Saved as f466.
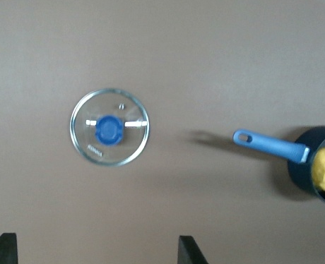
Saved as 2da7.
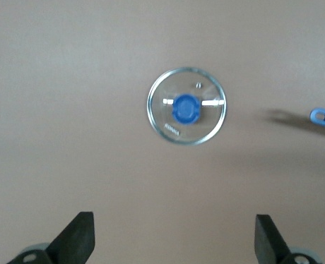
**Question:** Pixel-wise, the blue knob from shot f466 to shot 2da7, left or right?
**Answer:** right

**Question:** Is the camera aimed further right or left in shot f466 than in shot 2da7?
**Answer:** right

